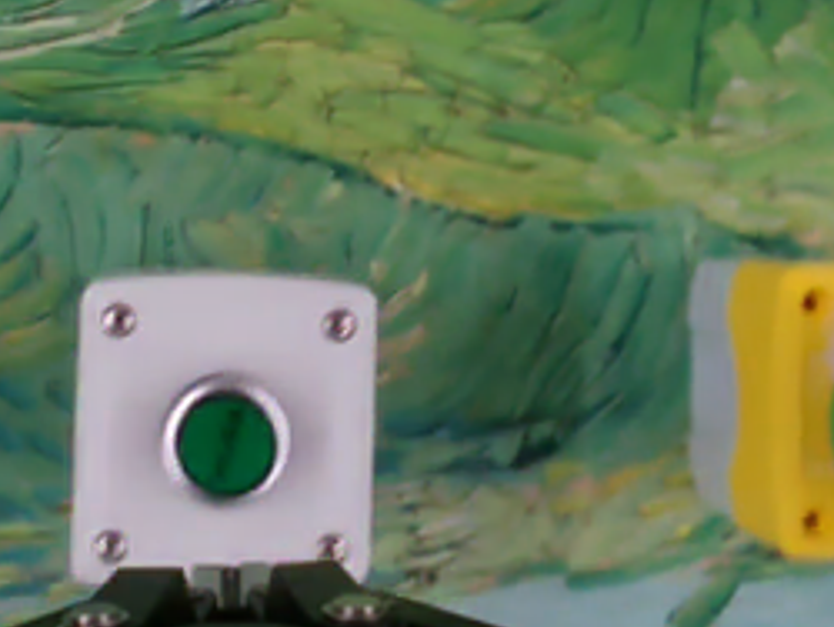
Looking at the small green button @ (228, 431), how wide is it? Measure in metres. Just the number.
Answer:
0.021
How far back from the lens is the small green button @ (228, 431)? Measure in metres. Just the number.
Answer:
0.323
